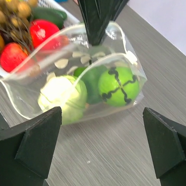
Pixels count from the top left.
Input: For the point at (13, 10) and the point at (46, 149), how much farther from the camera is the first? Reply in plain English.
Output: Taking the point at (46, 149) as the reference, the point at (13, 10) is farther away by 215 millimetres.
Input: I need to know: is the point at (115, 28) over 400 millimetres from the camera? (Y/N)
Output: N
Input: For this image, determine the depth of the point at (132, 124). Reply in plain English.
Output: The point at (132, 124) has a depth from the camera of 441 millimetres.
